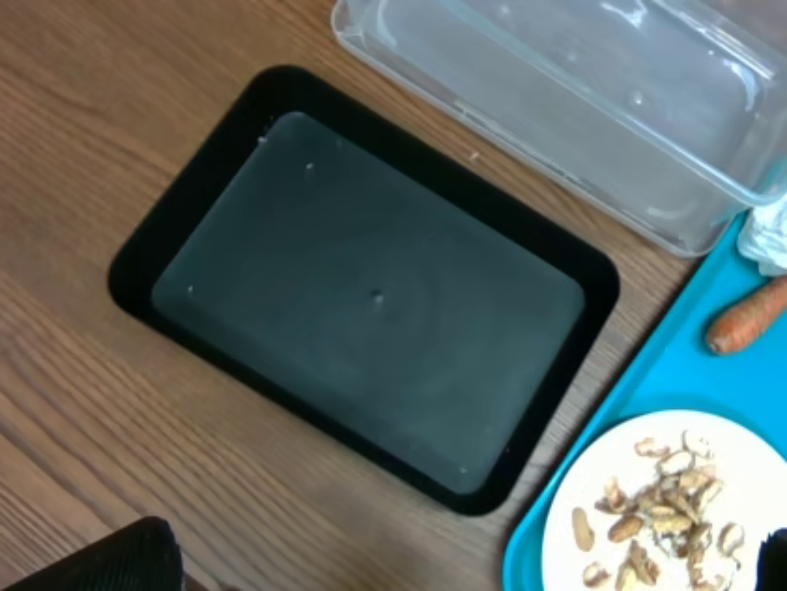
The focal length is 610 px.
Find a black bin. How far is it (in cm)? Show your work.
Pixel: (367, 309)
Edge pixels: (182, 170), (560, 401)
Size in the image = √((560 - 182)² + (401 - 170)²) = 443 px
Real size ≈ 27.8 cm
Distance = focal length · real size / size in the image = 610 · 27.8 / 443 = 38.3 cm
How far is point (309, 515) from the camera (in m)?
0.372
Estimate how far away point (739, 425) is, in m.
0.400
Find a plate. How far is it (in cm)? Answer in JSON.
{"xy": [750, 483], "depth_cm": 39.9}
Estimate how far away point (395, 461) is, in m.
0.383
